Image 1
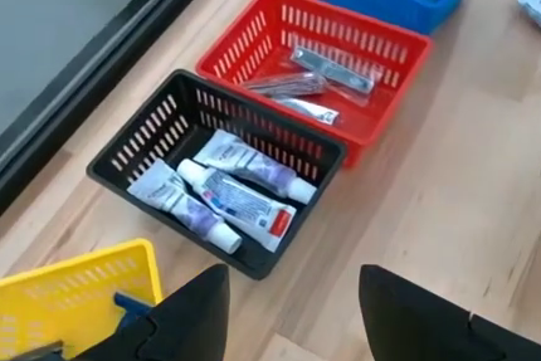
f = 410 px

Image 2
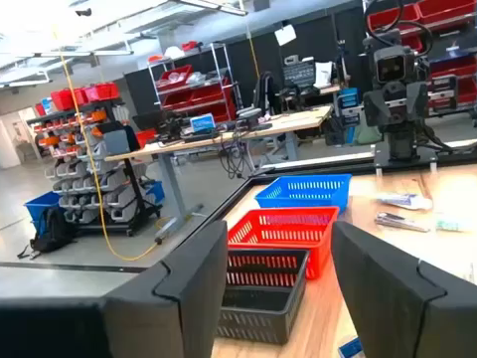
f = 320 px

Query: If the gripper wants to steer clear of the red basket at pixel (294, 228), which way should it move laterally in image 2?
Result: left
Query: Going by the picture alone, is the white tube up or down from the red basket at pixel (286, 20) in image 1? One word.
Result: down
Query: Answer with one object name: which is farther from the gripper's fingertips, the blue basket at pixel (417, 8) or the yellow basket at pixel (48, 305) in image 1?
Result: blue basket
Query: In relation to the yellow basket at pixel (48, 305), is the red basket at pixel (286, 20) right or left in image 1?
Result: right
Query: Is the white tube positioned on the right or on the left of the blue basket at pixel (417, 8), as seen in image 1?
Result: left
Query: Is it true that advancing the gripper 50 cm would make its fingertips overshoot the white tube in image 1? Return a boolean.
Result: True
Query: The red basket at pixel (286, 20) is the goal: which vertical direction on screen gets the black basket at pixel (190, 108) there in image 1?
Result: up
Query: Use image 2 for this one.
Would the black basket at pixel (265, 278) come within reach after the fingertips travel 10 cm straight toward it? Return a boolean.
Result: False
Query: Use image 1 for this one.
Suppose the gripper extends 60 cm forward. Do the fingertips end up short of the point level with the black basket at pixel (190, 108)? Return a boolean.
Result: False
